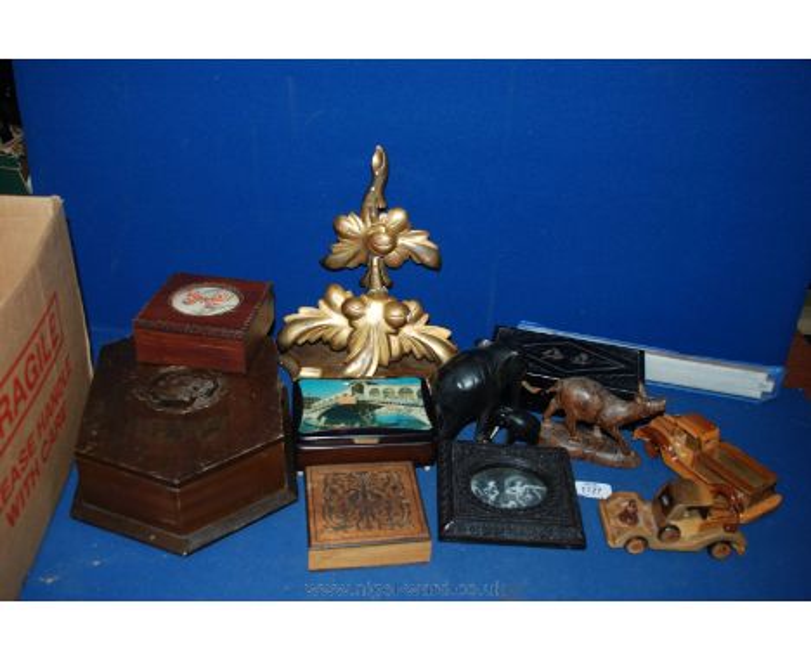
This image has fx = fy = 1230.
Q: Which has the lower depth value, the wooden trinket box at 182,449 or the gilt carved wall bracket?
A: Pretty sure it's the wooden trinket box.
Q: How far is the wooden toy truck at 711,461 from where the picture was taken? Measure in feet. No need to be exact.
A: 5ft from the camera.
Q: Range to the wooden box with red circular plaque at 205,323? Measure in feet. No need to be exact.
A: Maybe 5ft.
